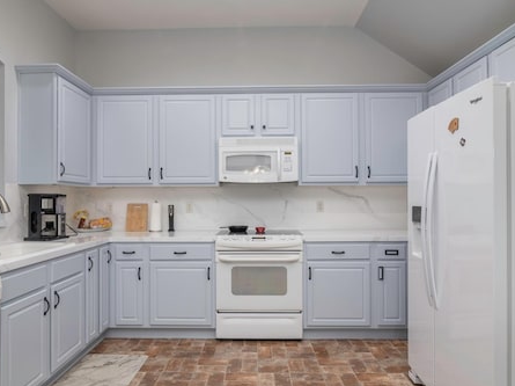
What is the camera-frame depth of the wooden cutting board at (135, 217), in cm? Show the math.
Edge pixels: (137, 202), (137, 232)
True size across the view ≈ 31.2 cm
Size in pixels = 232 − 202 = 30 px
Focal length ≈ 350 px
Depth = focal length × true size / size in pixels = 350 × 31.2 / 30 = 364.0 cm
